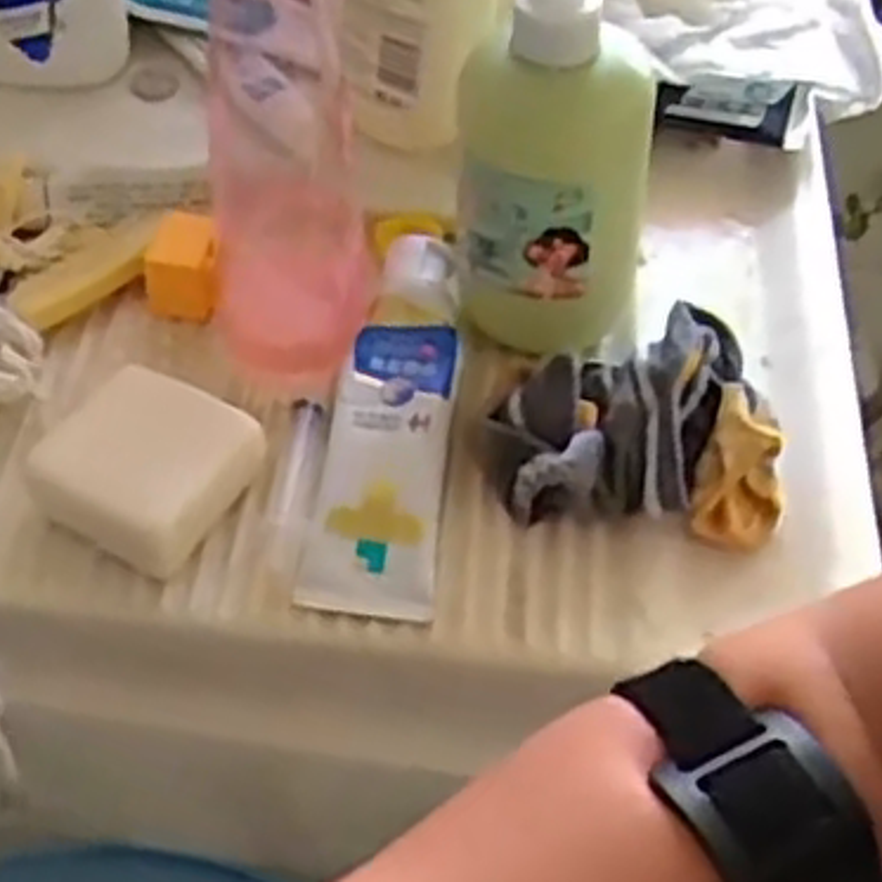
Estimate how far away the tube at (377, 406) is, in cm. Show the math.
Edge pixels: (410, 233), (362, 616)
Actual size ≈ 14.6 cm
Apparent size = √((410 - 362)² + (616 - 233)²) = 386 px
Focal length ≈ 1370 px
Depth = focal length · actual size / apparent size = 1370 · 14.6 / 386 = 51.8 cm
